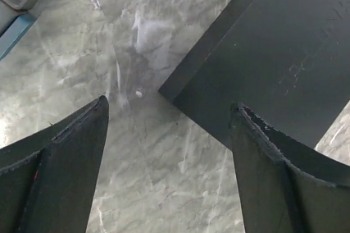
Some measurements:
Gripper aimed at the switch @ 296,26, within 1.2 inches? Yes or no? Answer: no
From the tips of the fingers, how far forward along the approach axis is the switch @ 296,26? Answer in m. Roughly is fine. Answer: 0.05 metres from the fingertips.
